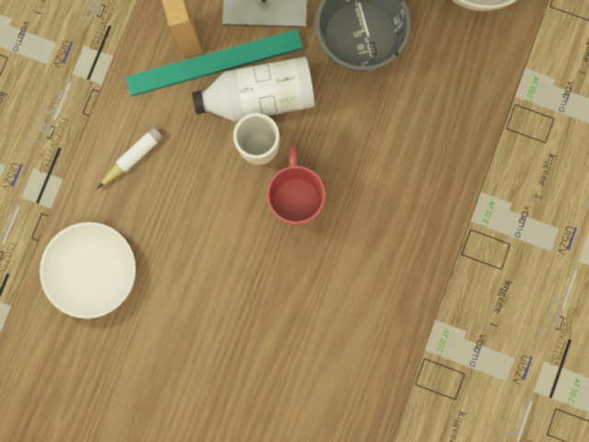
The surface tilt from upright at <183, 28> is 0 degrees.
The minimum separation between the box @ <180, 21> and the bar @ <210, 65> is 0.5 cm.
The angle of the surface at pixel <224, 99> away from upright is 52 degrees.
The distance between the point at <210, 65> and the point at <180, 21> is 12.0 cm.
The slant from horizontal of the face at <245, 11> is 0 degrees.
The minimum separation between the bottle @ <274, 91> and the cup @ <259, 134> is 1.0 cm.
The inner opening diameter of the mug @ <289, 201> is 6.8 cm.
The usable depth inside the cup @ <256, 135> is 8.1 cm.
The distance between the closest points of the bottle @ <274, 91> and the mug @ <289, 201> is 4.9 cm.
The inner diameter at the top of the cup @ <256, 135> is 5.0 cm.
